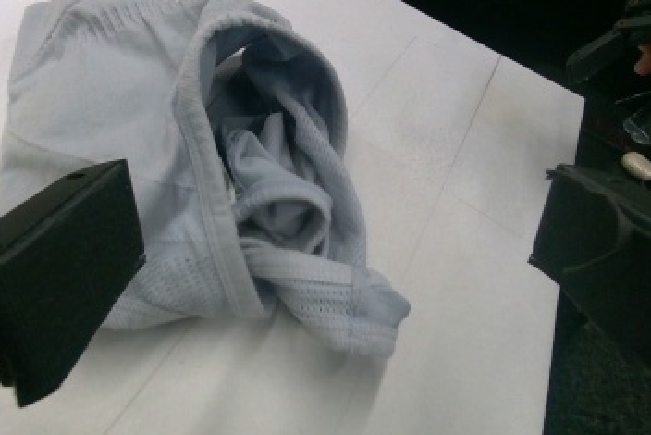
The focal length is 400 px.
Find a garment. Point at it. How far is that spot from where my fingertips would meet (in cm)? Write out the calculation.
Where the fingertips would meet: at (328, 195), depth ≈ 10.8 cm
Garment: at (182, 87), depth ≈ 18.0 cm
Ahead = object depth − fingertip depth = 18.0 − 10.8 = 7.2 cm
Right of the fingertips ≈ -6.3 cm
Down from the fingertips ≈ -5.2 cm
Total distance = √(ahead² + right² + down²) = √(7.2² + (-6.3)² + (-5.2)²) = 10.9 cm
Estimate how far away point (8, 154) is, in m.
0.20
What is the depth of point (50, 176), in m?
0.19
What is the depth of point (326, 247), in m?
0.23
